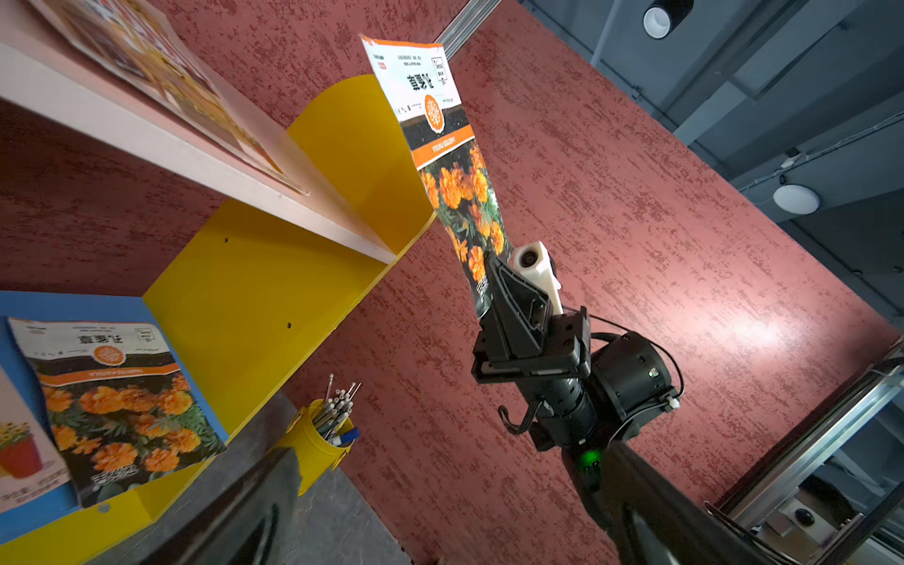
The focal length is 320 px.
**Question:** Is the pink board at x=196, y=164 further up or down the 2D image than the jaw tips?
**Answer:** In the 2D image, the pink board at x=196, y=164 appears further up.

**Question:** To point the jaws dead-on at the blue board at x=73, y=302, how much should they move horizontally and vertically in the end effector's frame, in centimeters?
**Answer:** You'd move 37.6 centimeters left and 7.4 centimeters down.

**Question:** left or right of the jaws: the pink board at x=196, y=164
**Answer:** Left, no doubt.

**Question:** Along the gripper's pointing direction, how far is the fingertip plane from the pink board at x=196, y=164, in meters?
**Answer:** Around 0.066 meters to go.

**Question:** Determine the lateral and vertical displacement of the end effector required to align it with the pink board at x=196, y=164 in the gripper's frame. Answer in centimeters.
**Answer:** Go 9.7 centimeters left and 7.0 centimeters up.

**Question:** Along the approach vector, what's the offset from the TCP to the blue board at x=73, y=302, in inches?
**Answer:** Close to 8.4 inches.

